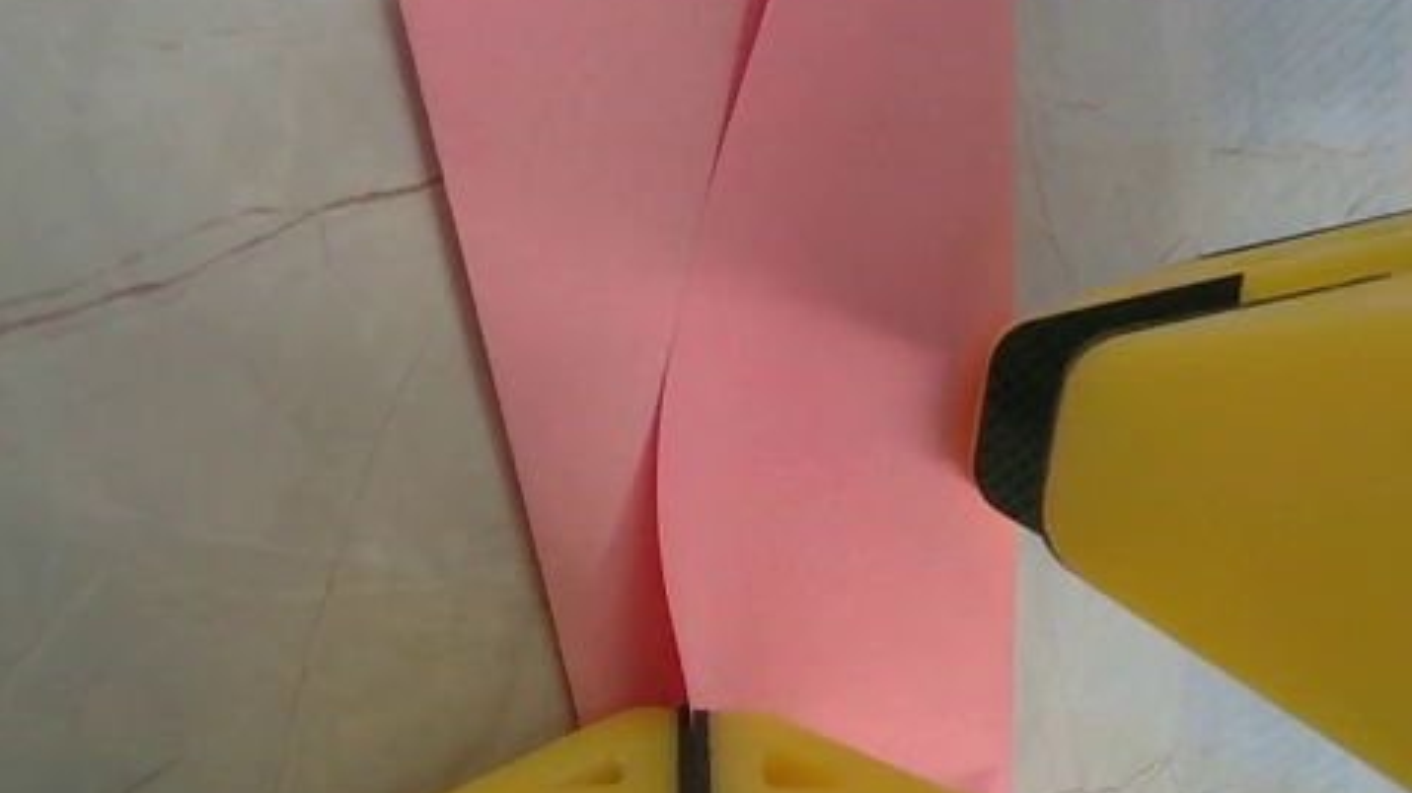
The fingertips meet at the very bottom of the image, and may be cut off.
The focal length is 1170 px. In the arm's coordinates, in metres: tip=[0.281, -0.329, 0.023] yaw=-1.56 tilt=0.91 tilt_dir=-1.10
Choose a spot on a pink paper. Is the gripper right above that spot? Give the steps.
Pink paper: pixel (839, 563)
Where the gripper would land: (650, 759)
Error right in the picture ≈ 0.024 m
Error up in the picture ≈ 0.012 m
Picture right, in the arm's axes = (cos(yaw), sin(yaw)) = (cos(-1.56), sin(-1.56)) = (0.011, -1.000)
Picture up, in the arm's axes = (-sin(yaw), cos(yaw)) = (1.000, 0.011)
Move = error right × picture right + error up × picture up = 0.024 × (0.011, -1.000) + 0.012 × (1.000, 0.011) = (0.012, -0.024) m
New position = tip + move = (0.281, -0.329) + (0.012, -0.024) = (0.293, -0.353) m
Distance to move = √(0.012² + (-0.024)²) = 0.027 m
Lined up (within 0.02 m)? 0.027 ≥ 0.02, so no
